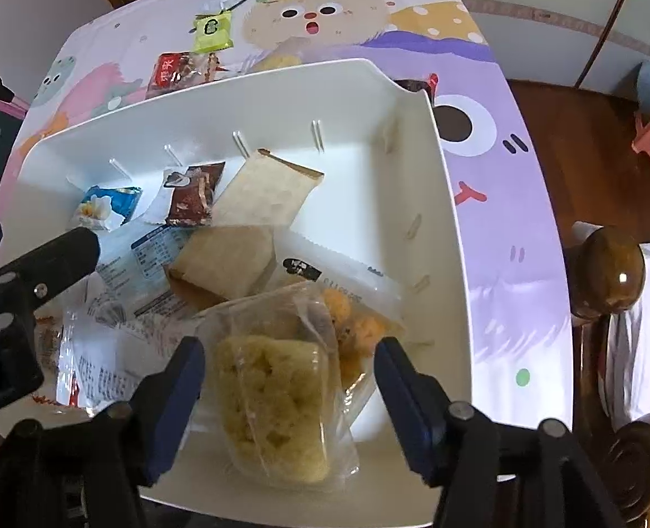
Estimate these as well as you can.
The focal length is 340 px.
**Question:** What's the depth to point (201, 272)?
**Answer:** Approx. 0.21 m

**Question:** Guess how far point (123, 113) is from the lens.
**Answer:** Approx. 0.20 m

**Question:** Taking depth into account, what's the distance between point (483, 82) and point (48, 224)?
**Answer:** Approx. 0.42 m

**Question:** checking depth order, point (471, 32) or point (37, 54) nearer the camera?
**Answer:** Point (471, 32)

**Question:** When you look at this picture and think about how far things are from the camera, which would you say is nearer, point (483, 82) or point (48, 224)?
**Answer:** Point (48, 224)

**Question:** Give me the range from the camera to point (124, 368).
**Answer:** Approx. 0.14 m

